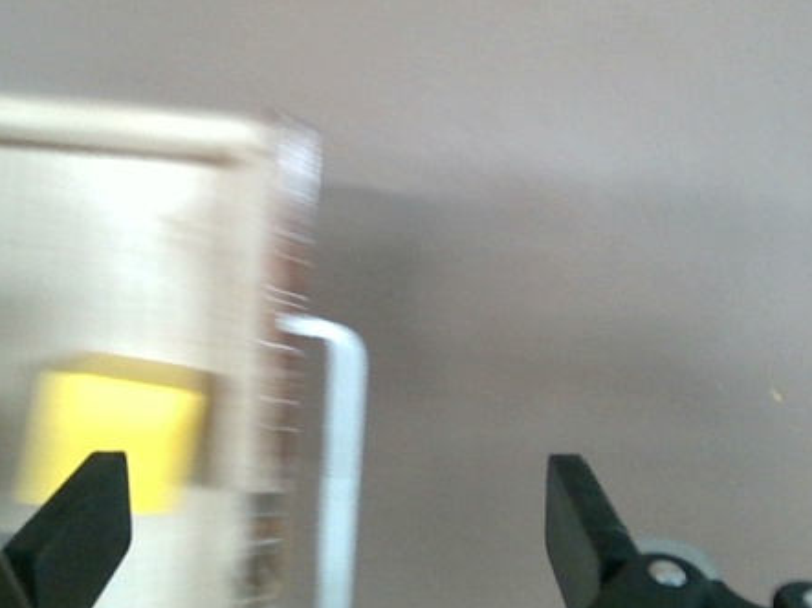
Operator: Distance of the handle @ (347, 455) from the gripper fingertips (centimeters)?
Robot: Straight-line range from the fingertips to the handle @ (347, 455): 30.4 cm.
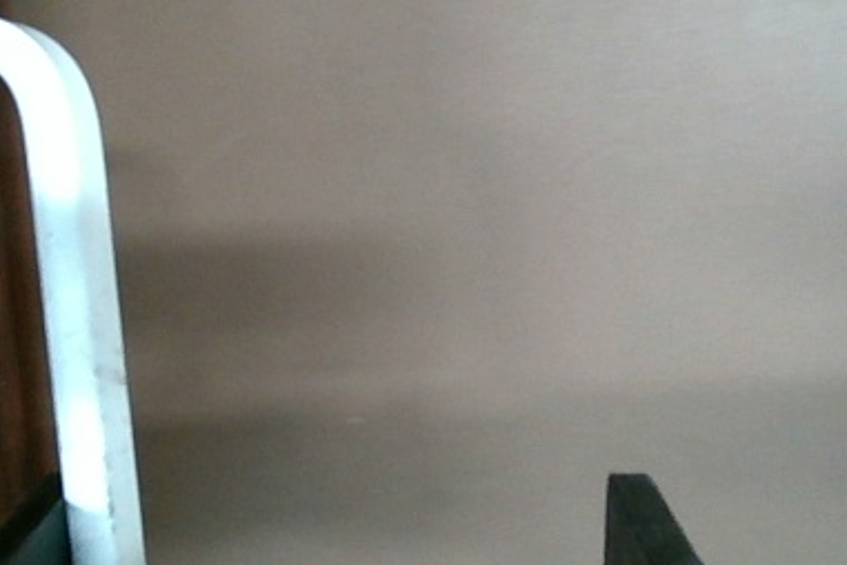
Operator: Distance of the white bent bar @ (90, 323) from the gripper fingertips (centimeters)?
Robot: Straight-line range from the fingertips to the white bent bar @ (90, 323): 6.7 cm.
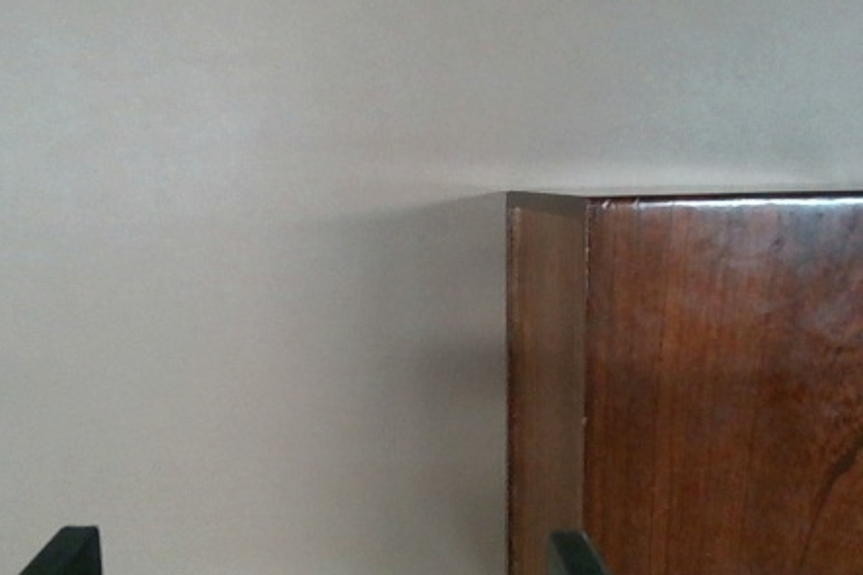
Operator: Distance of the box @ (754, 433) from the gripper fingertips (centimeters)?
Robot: Straight-line range from the fingertips to the box @ (754, 433): 31.2 cm.
